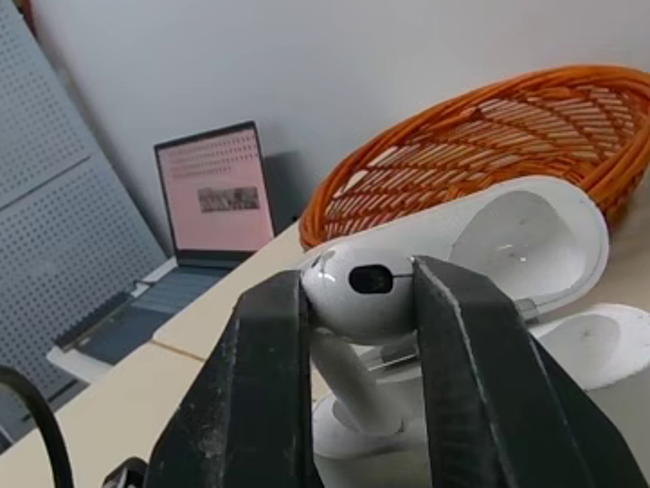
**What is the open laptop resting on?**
The light-coloured tabletop

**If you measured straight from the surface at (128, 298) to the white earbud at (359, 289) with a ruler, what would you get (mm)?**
1230

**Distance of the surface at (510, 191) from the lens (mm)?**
130

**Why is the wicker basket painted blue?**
It isn't blue; it's orange-brown.

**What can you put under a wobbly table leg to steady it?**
A folded piece of cardboard

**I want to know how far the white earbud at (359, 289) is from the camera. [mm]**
99

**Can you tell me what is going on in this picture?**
A dark two-fingered gripper holds a white earbud in front of an open white case, with a woven basket and an open laptop behind on a light tabletop.

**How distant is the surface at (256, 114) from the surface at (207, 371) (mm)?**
997

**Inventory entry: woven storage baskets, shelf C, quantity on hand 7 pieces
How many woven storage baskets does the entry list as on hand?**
The entry lists 7 pieces on hand.

